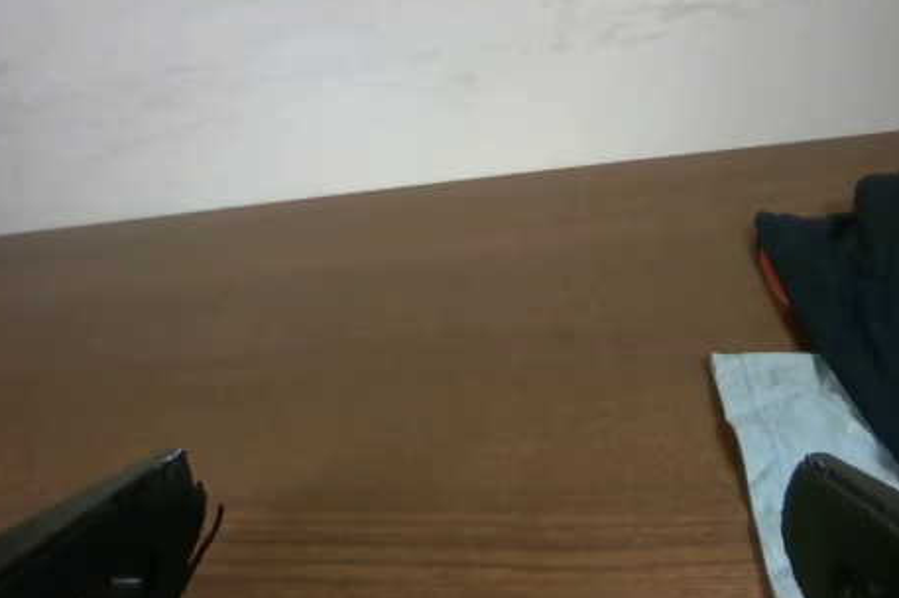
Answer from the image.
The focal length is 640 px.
**Question:** Want the white cloth at pixel (795, 418) closer to the image centre? Push it from which side, left or right?
**Answer:** right

**Question:** To tow the white cloth at pixel (795, 418) toward the nearer side edge of the picture, do you pull it right?
**Answer:** yes

